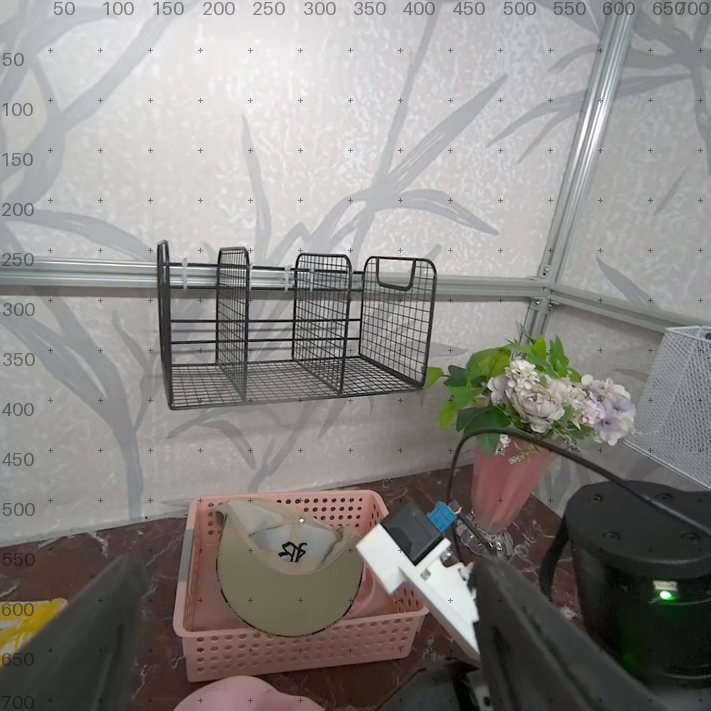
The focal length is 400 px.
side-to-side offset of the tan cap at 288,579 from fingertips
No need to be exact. Left 21 millimeters
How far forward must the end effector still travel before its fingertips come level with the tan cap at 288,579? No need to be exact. 244 millimeters
